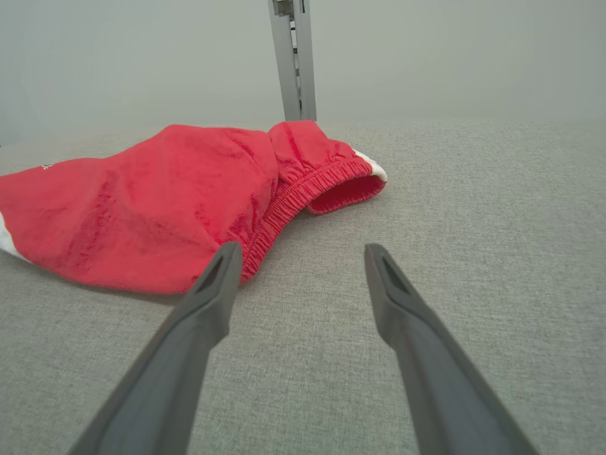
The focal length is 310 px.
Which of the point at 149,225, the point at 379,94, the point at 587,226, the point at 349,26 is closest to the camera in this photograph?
the point at 149,225

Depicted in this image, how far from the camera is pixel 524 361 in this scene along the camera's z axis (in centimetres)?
15.3

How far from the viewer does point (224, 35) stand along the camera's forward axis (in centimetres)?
63.1

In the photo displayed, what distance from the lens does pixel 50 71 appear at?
741mm

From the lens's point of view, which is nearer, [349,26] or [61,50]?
[349,26]

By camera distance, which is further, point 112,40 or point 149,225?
point 112,40

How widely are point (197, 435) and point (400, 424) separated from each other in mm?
94

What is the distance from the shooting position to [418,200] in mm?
248

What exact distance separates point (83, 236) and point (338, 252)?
172mm

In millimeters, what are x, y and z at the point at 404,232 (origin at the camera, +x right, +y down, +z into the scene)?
(72, 3, 223)

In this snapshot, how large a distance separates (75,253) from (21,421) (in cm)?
10.0

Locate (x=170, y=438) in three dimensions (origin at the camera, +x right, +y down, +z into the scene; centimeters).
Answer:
(-2.5, 4.1, 5.8)

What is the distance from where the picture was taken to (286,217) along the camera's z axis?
208 mm

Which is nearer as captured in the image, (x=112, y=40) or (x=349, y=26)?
(x=349, y=26)

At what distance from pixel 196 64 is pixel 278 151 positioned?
589mm

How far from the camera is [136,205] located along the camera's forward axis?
0.643 feet

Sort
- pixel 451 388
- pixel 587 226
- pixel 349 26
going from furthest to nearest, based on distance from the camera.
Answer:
pixel 349 26 → pixel 587 226 → pixel 451 388

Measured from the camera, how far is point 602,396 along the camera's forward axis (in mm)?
138

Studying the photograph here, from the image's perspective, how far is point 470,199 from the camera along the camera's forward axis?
246 millimetres

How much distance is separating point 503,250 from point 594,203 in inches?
3.86

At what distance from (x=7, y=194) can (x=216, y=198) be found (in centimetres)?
17.1

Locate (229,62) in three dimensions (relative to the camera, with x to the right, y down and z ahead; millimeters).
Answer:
(-159, -357, 664)

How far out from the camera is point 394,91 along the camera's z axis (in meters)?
0.643
